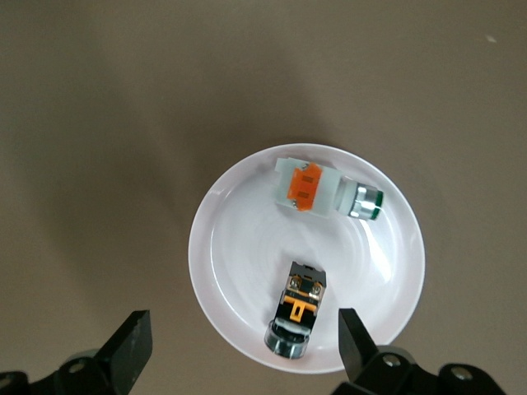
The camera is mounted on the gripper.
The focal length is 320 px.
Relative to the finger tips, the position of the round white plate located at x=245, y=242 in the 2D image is higher.
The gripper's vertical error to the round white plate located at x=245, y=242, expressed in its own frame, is 1.0 centimetres up.
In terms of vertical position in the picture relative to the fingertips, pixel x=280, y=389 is further down.
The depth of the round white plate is 27.2 centimetres.
